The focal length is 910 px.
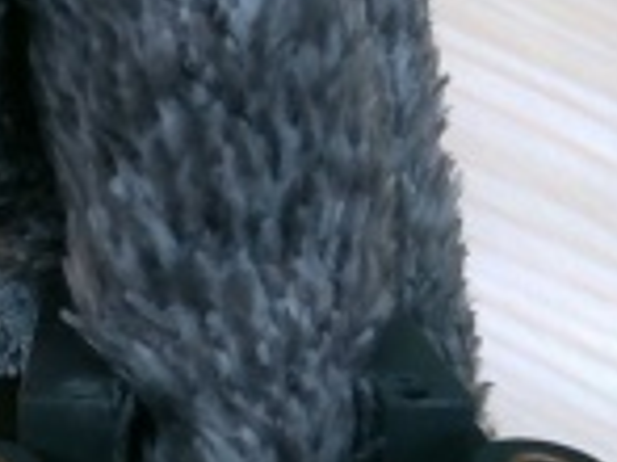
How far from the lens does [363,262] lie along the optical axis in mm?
80

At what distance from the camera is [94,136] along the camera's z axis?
7.3 centimetres

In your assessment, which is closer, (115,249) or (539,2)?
(115,249)

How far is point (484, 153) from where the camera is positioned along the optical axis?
0.801 ft

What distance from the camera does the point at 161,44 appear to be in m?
0.070

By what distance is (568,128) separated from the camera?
254 mm

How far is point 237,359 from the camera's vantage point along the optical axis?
0.244 feet

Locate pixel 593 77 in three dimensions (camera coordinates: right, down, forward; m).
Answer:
(0.073, -0.040, 0.262)

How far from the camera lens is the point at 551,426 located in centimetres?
21.9

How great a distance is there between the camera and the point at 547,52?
0.860 feet

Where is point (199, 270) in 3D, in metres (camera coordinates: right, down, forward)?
(-0.009, 0.003, 0.073)

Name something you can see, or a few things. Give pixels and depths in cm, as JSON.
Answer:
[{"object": "grey cloth", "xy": [186, 81], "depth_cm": 7.1}]

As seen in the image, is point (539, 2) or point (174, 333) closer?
point (174, 333)
